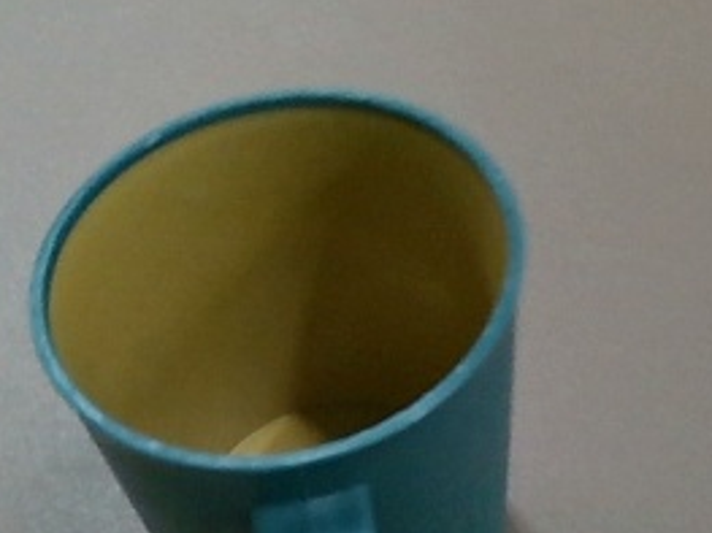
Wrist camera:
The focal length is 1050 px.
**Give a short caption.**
Blue cup with yellowish interior

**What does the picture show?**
A blue cup-like container with a yellowish inside stands on a plain grey surface, seen from above at an angle.

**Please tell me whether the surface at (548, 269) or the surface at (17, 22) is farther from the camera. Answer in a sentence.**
For the surface at (548, 269) versus the surface at (17, 22), the deeper object is the surface at (17, 22).

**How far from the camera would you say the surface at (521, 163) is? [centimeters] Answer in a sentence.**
The depth of the surface at (521, 163) is 32.2cm.

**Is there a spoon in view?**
No, there is no spoon in view.

